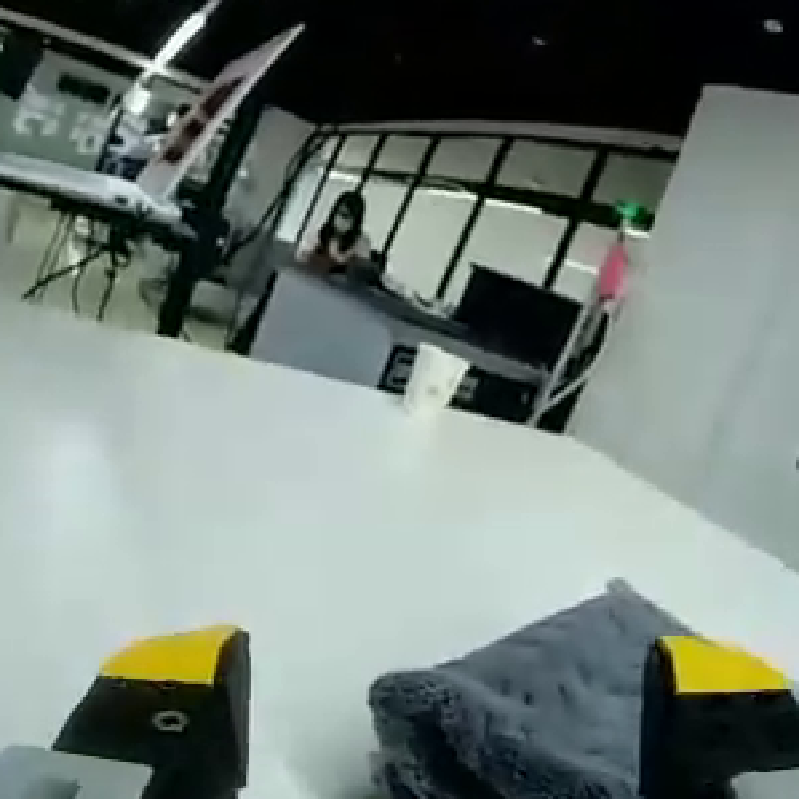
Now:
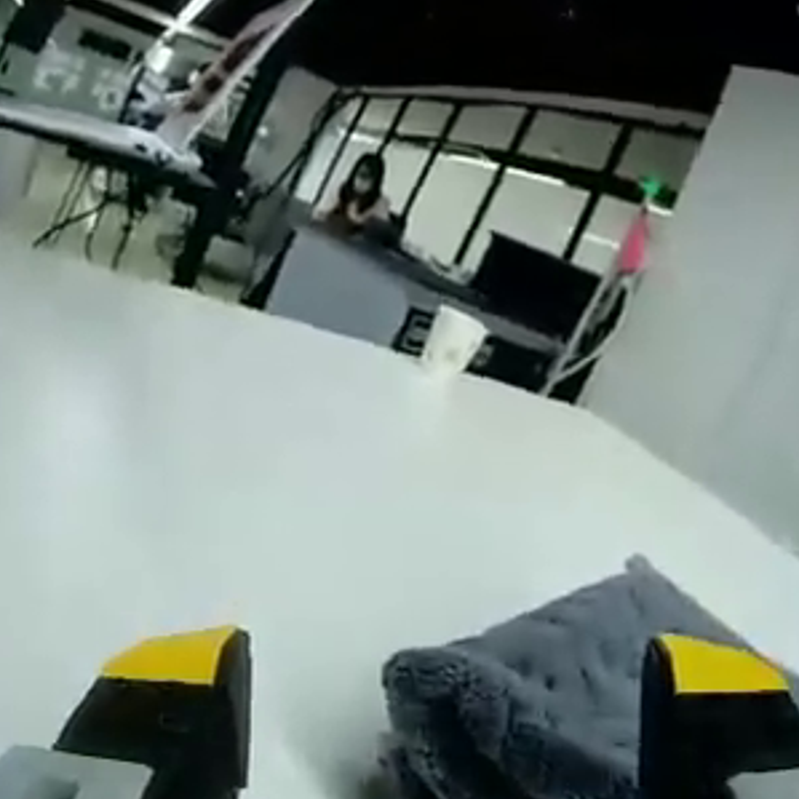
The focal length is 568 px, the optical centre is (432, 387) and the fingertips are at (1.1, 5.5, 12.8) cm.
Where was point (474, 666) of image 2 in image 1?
[453, 685]
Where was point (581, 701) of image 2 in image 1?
[558, 714]
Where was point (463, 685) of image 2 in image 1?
[443, 702]
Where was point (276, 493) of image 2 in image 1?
[264, 532]
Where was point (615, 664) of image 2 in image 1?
[594, 679]
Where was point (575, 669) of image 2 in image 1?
[553, 685]
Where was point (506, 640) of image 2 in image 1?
[486, 661]
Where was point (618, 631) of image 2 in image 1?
[595, 651]
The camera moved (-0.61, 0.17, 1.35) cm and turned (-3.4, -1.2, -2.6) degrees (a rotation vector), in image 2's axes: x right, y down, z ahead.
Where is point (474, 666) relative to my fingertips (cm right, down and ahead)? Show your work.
Match in image 1: (453, 685)
Lens distortion: too large to triangulate
Estimated depth ≈ 14.3 cm
Right of the camera ≈ 1.2 cm
Down from the camera ≈ 7.7 cm
From the fingertips = (right, down, depth) − fingertips = (1.2, 7.7, 14.3) − (1.1, 5.5, 12.8) = (0.1, 2.2, 1.5) cm
Between the fingers? no
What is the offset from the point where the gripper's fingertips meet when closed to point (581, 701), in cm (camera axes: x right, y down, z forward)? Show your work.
Match in image 1: (558, 714)
Lens distortion: too large to triangulate
Estimated depth ≈ 14.8 cm
Right of the camera ≈ 4.5 cm
Down from the camera ≈ 9.4 cm
From the fingertips = (right, down, depth) − fingertips = (4.5, 9.4, 14.8) − (1.1, 5.5, 12.8) = (3.4, 3.9, 2.0) cm
Between the fingers? no
